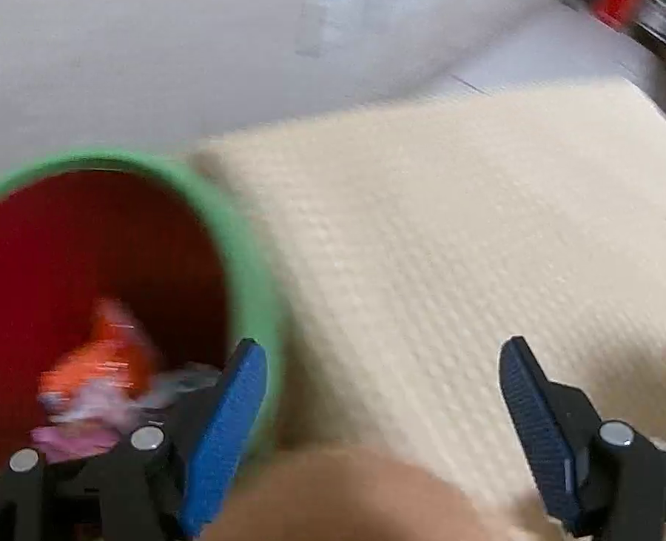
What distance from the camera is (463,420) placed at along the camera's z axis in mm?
230

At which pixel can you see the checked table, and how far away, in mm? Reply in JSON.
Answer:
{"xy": [427, 240], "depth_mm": 293}

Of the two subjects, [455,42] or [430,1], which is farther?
[455,42]

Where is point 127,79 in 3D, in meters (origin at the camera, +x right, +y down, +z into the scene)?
(-0.223, -0.194, 0.419)

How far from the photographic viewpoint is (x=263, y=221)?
0.921ft

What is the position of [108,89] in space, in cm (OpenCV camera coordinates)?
(-23.8, -17.9, 40.6)

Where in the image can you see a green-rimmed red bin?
(249,240)

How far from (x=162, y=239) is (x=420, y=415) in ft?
0.64

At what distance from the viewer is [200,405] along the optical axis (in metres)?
0.09

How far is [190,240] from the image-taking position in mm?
268

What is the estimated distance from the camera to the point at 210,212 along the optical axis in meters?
0.24

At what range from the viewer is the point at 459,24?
3.368 feet

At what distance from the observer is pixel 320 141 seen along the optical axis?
32.6 centimetres

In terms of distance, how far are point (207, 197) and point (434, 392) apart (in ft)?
0.53

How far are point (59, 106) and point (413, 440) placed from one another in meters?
0.42

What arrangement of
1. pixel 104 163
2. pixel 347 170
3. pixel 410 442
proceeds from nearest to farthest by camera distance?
1. pixel 410 442
2. pixel 104 163
3. pixel 347 170

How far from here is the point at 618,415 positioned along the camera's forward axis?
0.790 feet

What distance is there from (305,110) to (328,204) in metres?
0.52

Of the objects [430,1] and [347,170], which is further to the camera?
[430,1]
